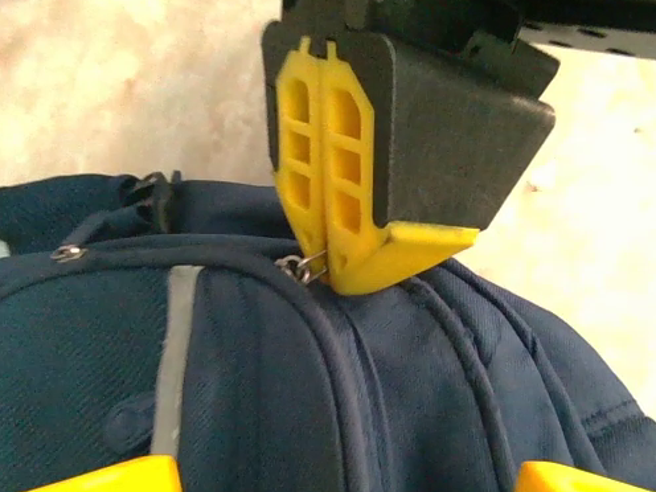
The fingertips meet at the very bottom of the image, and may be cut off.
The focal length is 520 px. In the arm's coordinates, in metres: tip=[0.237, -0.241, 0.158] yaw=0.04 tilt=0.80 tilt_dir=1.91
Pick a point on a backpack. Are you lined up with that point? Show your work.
Backpack: pixel (349, 437)
Where the gripper would land if lowered straight down: (378, 481)
Offset right in the image ≈ -0.006 m
Offset up in the image ≈ 0.009 m
Image right, in the arm's axes = (cos(yaw), sin(yaw)) = (cos(0.04), sin(0.04)) = (0.999, 0.040)
Image up, in the arm's axes = (-sin(yaw), cos(yaw)) = (-0.040, 0.999)
Move = offset right × image right + offset up × image up = -0.006 × (0.999, 0.040) + 0.009 × (-0.040, 0.999) = (-0.006, 0.009) m
Goal = tip + move = (0.237, -0.241) + (-0.006, 0.009) = (0.231, -0.232) m
Length of the move = √((-0.006)² + 0.009²) = 0.011 m
Lined up (within 0.02 m)? 0.011 < 0.02, so yes
